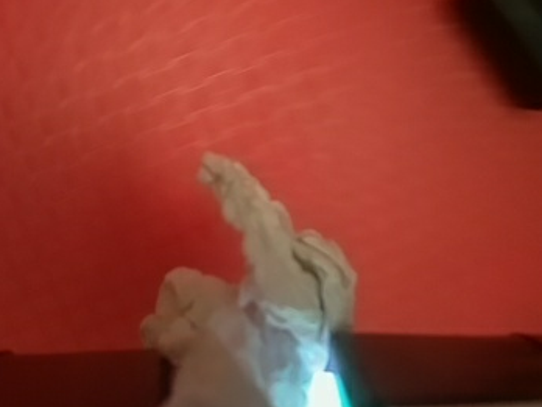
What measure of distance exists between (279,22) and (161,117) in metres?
0.046

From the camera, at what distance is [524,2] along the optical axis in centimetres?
15.3

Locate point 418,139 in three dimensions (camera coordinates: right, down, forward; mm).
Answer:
(49, -21, 172)

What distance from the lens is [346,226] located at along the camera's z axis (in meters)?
0.172

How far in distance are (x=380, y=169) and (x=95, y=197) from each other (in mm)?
92

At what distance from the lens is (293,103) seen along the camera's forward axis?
0.162 metres

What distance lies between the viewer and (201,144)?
0.520ft

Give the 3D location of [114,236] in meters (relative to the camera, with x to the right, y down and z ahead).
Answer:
(-0.049, 0.010, 0.158)

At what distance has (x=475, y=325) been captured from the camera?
190 mm

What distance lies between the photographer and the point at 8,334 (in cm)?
15.7

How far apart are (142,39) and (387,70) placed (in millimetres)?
77

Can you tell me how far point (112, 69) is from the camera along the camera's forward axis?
14.9 centimetres

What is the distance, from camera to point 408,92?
0.552 ft

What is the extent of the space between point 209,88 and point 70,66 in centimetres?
4.1

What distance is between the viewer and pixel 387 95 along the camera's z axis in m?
0.167

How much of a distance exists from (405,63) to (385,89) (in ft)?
0.035

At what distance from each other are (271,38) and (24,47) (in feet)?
0.240

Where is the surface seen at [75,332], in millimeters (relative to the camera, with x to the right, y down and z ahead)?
(-62, 42, 161)
